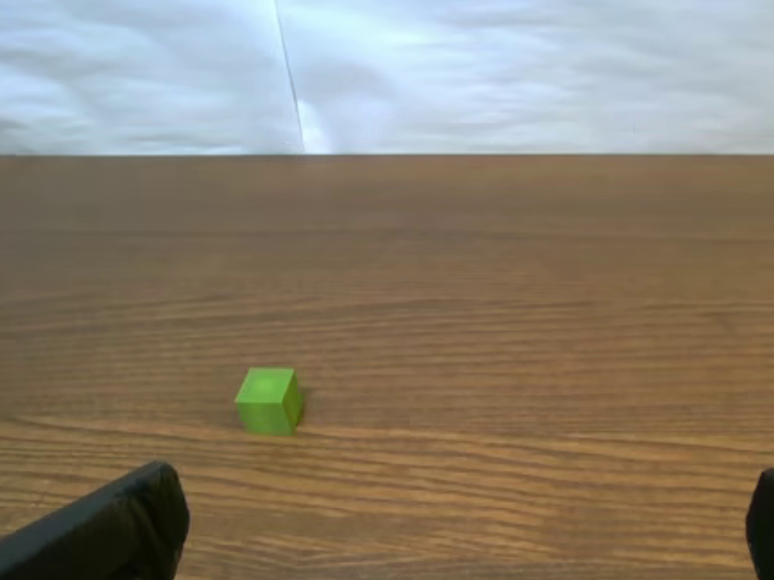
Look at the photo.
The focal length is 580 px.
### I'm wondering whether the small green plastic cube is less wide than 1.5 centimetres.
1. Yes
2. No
2.

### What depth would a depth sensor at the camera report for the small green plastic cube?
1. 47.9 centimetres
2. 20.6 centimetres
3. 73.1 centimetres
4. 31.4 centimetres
4.

